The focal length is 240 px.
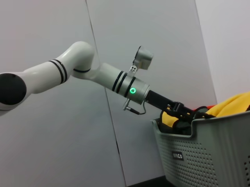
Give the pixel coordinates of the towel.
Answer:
(235,103)

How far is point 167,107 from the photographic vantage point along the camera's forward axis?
58.6cm

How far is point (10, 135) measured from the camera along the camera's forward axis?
2.257 feet

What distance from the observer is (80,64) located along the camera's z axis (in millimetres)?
551

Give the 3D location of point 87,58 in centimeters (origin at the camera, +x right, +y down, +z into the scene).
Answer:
(-9.5, -8.3, 55.0)

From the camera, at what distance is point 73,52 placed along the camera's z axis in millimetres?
533

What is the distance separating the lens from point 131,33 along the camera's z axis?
0.799 metres

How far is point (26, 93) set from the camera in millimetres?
444

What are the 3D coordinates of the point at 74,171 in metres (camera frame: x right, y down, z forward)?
(-0.161, 0.233, 0.713)

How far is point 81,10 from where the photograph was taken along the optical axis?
76.3 centimetres

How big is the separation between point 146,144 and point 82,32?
416mm

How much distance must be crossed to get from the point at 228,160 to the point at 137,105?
1.217 feet

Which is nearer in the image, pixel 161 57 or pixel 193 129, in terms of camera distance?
pixel 193 129

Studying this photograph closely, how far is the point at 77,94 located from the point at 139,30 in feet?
0.975

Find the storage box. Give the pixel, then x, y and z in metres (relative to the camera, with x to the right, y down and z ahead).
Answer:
[203,152], at (0.156, 0.121, 0.491)

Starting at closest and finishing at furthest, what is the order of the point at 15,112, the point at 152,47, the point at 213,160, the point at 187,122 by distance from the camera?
the point at 213,160 → the point at 187,122 → the point at 15,112 → the point at 152,47

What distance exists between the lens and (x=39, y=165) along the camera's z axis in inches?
27.38

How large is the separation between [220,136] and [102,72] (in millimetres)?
310

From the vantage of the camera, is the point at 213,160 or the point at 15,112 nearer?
the point at 213,160
